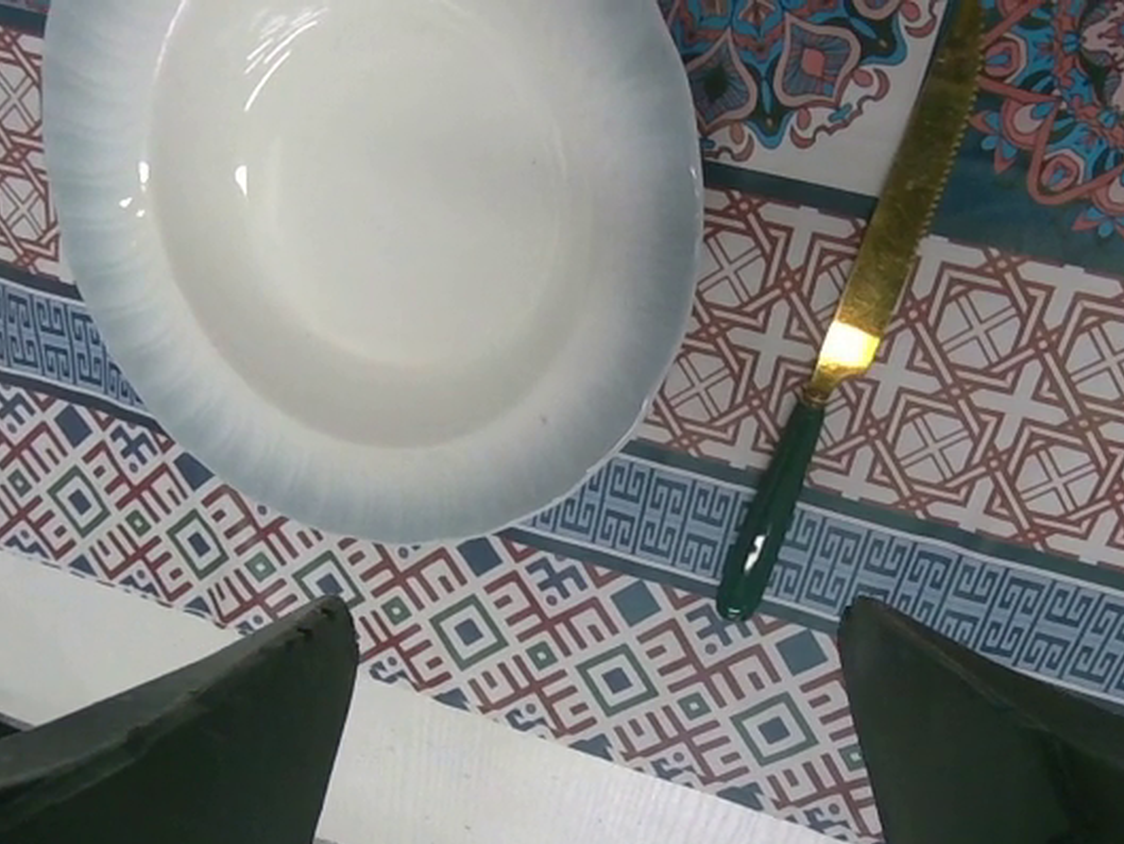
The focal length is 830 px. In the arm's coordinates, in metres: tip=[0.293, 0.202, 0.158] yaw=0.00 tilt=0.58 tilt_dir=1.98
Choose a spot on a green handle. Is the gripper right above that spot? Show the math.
Green handle: pixel (746, 572)
Going straight down, the gripper lands at: (708, 428)
Offset right in the image ~ 0.016 m
Offset up in the image ~ -0.048 m
Image right, in the arm's axes = (cos(yaw), sin(yaw)) = (cos(0.00), sin(0.00)) = (1.000, 0.000)
Image up, in the arm's axes = (-sin(yaw), cos(yaw)) = (0.000, 1.000)
Move = offset right * image right + offset up * image up = 0.016 * (1.000, 0.000) + (-0.048) * (0.000, 1.000) = (0.016, -0.048) m
New position = tip + move = (0.293, 0.202) + (0.016, -0.048) = (0.309, 0.154) m
Length of the move = sqrt(0.016**2 + (-0.048)**2) = 0.051 m
Lined up (within 0.02 m)? 0.051 >= 0.02, so no
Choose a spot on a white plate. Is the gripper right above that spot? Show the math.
White plate: pixel (383, 234)
Going straight down, the gripper lands at: (708, 428)
Offset right in the image ~ -0.108 m
Offset up in the image ~ 0.061 m
Image right, in the arm's axes = (cos(yaw), sin(yaw)) = (cos(0.00), sin(0.00)) = (1.000, 0.000)
Image up, in the arm's axes = (-sin(yaw), cos(yaw)) = (0.000, 1.000)
Move = offset right * image right + offset up * image up = -0.108 * (1.000, 0.000) + 0.061 * (0.000, 1.000) = (-0.108, 0.061) m
New position = tip + move = (0.293, 0.202) + (-0.108, 0.061) = (0.185, 0.263) m
Length of the move = sqrt((-0.108)**2 + 0.061**2) = 0.124 m
Lined up (within 0.02 m)? 0.124 >= 0.02, so no
